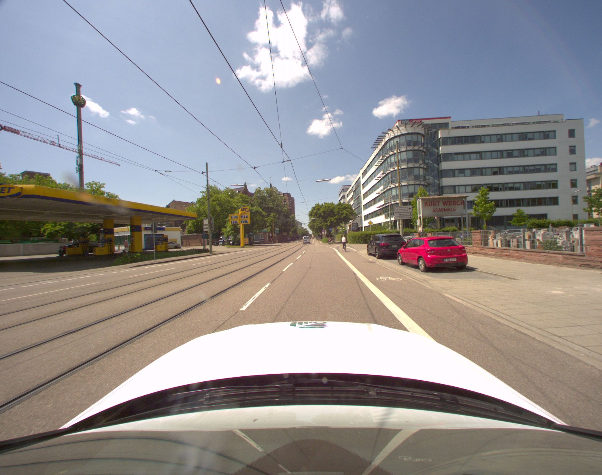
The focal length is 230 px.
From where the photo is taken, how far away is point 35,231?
4753 centimetres

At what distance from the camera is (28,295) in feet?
23.4

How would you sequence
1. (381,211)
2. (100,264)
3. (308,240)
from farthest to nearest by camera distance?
1. (308,240)
2. (381,211)
3. (100,264)

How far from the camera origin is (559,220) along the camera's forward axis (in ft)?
115

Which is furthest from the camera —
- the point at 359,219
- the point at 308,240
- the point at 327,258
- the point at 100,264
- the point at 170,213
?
the point at 359,219

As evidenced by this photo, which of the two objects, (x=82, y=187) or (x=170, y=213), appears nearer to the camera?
(x=170, y=213)

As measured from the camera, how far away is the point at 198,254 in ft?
85.7

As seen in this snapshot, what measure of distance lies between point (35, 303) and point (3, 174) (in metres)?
64.3

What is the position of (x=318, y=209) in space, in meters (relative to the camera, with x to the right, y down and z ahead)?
(3.05, -5.78, 49.55)

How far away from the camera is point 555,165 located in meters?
42.0

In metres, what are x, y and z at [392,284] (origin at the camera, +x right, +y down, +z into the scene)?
(2.77, 1.53, 7.17)

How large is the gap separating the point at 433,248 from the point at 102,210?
1155 inches

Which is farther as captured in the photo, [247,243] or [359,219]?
[359,219]

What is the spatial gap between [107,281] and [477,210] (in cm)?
3237

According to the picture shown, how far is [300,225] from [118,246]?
48.5 meters

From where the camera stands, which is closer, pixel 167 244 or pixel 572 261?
pixel 572 261

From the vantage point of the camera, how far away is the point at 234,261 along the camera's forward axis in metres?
16.0

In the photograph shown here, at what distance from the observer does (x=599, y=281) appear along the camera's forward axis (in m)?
5.74

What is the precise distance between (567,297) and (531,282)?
4.94 feet

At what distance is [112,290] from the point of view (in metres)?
7.42

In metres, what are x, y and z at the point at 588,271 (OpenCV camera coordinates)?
(8.56, 1.07, 6.82)

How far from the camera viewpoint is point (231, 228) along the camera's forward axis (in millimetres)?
49343

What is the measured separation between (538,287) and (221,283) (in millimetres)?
9178
